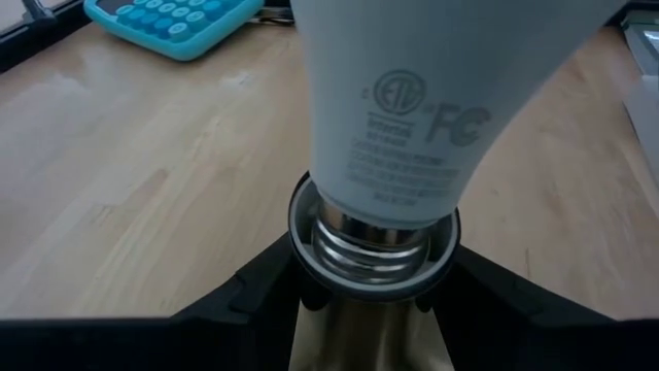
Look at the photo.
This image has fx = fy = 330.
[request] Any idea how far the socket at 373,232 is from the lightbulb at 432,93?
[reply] Roughly 0.035 m in a straight line.
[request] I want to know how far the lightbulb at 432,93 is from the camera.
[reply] Roughly 0.053 m.
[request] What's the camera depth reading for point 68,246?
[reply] About 0.162 m from the camera.
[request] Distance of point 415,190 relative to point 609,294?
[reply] They're about 0.133 m apart.
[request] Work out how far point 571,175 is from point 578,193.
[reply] It comes to 0.012 m.
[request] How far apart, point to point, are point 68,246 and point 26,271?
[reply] About 0.018 m apart.
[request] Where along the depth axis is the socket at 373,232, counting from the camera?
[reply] 0.077 m.
